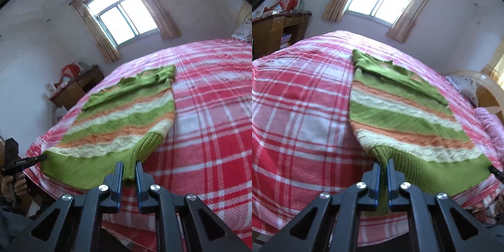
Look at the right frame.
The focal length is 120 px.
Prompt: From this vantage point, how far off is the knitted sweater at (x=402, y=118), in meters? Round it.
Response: 0.25 meters

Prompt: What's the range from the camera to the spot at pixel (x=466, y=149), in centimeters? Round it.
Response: 29 centimeters

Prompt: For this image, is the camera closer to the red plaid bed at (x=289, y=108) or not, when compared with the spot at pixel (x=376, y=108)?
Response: yes

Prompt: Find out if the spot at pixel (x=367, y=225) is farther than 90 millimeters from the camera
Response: yes

